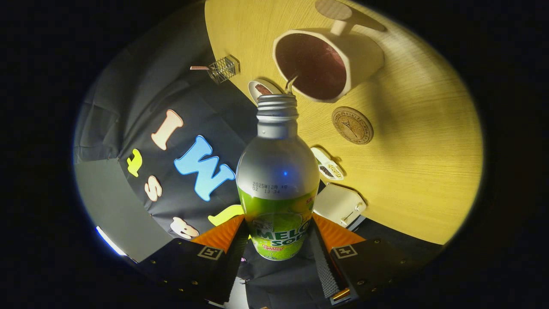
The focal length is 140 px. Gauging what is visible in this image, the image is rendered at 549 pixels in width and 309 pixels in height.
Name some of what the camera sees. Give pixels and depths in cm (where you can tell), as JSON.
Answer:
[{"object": "small wire rack", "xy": [223, 68]}, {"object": "green label", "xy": [279, 223], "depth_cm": 9.7}, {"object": "round cork coaster", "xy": [352, 125], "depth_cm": 26.4}, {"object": "cream mug", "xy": [328, 64]}, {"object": "wooden table", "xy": [420, 171]}]

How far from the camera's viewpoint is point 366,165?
330mm

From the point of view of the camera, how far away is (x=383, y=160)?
0.259m

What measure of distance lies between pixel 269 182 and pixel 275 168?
10 mm

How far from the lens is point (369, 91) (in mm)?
165

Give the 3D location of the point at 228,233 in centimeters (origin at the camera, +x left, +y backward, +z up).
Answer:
(4.2, -9.8, -7.1)

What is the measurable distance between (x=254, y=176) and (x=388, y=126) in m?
0.248

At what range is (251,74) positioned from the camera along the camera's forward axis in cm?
38.8

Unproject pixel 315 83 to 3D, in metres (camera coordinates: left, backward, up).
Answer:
(-0.044, -0.138, 0.104)

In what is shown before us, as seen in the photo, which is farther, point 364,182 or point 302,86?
point 364,182

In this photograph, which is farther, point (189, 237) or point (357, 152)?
point (189, 237)

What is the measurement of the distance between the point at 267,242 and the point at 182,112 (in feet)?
2.927

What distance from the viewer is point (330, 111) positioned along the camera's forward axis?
290 millimetres

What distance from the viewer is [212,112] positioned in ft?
2.237

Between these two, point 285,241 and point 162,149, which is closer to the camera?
point 285,241

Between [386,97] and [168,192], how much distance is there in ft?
3.618

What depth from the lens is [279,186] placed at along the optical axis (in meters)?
0.085

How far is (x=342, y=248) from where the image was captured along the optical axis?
0.217ft
